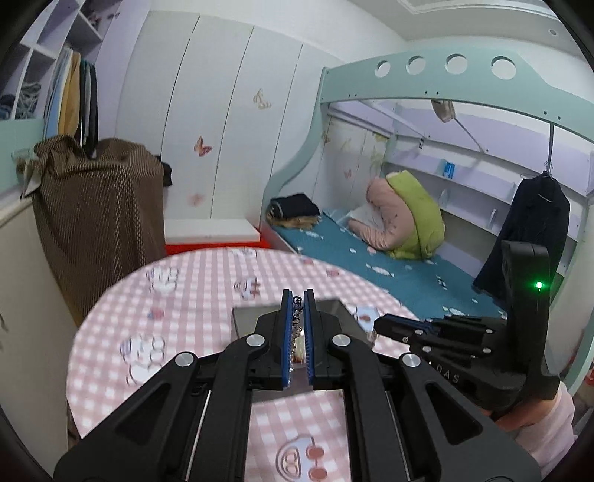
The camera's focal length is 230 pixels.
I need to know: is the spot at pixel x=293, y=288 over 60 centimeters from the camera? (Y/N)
N
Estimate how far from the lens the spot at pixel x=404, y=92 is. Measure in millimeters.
Approximately 854 millimeters
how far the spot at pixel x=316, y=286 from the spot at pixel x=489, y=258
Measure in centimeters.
Approximately 128.3 centimeters
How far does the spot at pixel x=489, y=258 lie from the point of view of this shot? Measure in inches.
Approximately 40.4 inches
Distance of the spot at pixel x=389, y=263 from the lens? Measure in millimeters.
Approximately 1304 millimeters
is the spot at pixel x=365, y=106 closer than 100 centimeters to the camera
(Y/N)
N
